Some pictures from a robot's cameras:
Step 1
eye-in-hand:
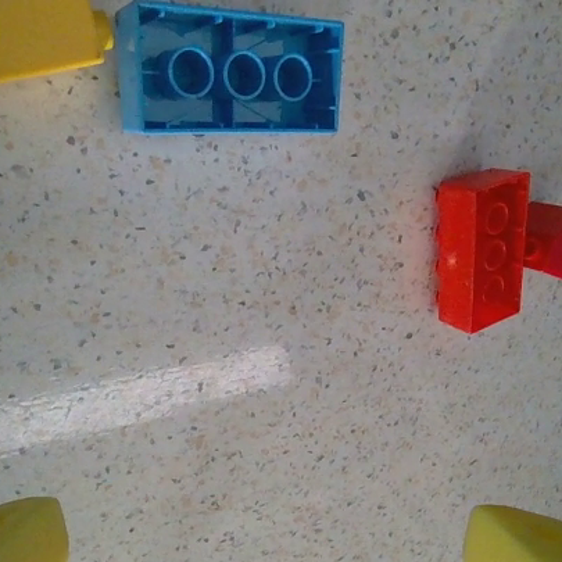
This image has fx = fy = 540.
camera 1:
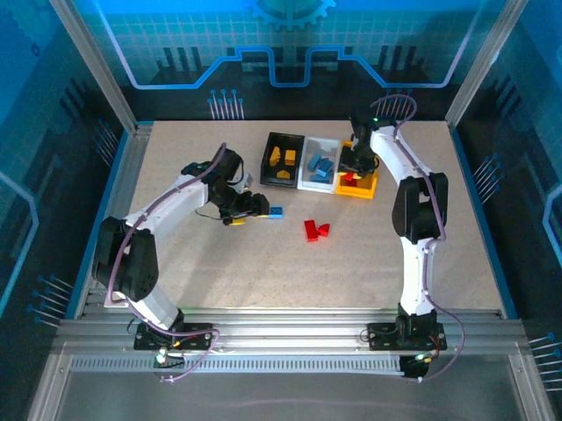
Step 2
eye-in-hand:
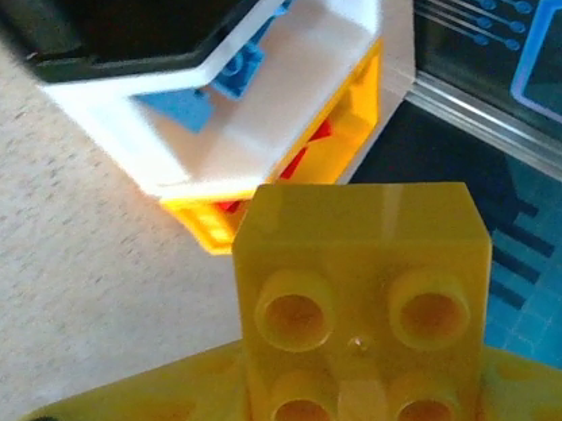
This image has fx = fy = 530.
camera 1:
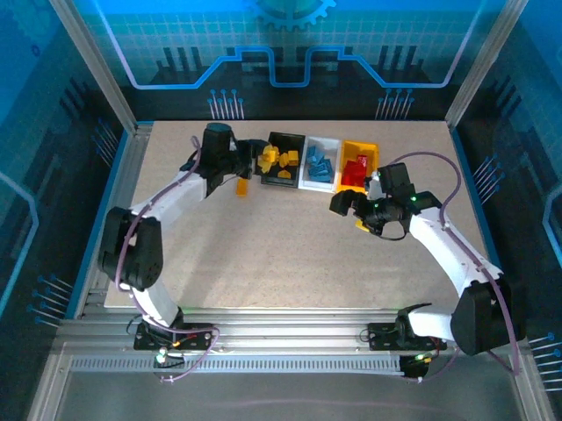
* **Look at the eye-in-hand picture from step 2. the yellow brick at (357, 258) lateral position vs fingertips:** 0.001 m to the left.
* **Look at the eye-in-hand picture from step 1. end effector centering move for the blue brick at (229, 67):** 0.011 m to the left, then 0.070 m up.
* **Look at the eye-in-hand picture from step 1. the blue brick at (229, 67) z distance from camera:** 0.152 m.
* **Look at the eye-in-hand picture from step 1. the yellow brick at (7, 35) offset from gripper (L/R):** 0.063 m to the left.
